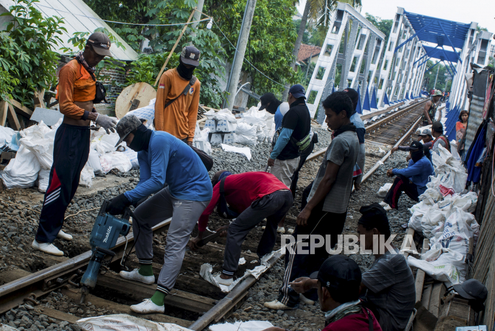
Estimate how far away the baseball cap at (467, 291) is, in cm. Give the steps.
Edges: (452, 285), (487, 292)
Real size ≈ 27.1 cm
Size in pixels = √((487 − 452)² + (292 − 285)²) = 36 px
Focal length ≈ 420 px
Distance = focal length × real size / size in pixels = 420 × 27.1 / 36 = 316.2 cm
